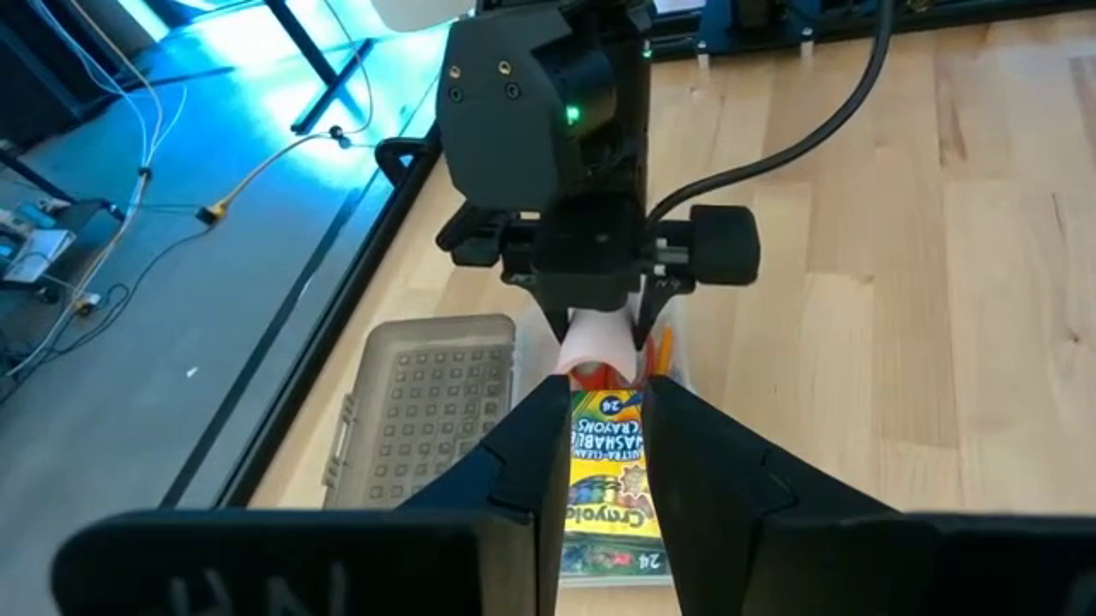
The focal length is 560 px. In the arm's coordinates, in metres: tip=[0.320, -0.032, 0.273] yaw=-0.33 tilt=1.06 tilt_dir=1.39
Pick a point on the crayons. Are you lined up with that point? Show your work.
Crayons: pixel (612, 485)
Where the gripper would land if lowered straight down: below the image
Offset right in the image ≈ -0.038 m
Offset up in the image ≈ 0.080 m
Image right, in the arm's axes = (cos(yaw), sin(yaw)) = (cos(-0.33), sin(-0.33)) = (0.946, -0.324)
Image up, in the arm's axes = (-sin(yaw), cos(yaw)) = (0.324, 0.946)
Move = offset right × image right + offset up × image up = -0.038 × (0.946, -0.324) + 0.080 × (0.324, 0.946) = (-0.010, 0.088) m
Goal = tip + move = (0.320, -0.032) + (-0.010, 0.088) = (0.310, 0.056) m
Distance to move = √((-0.010)² + 0.088²) = 0.089 m
Lined up (within 0.02 m)? 0.089 ≥ 0.02, so no
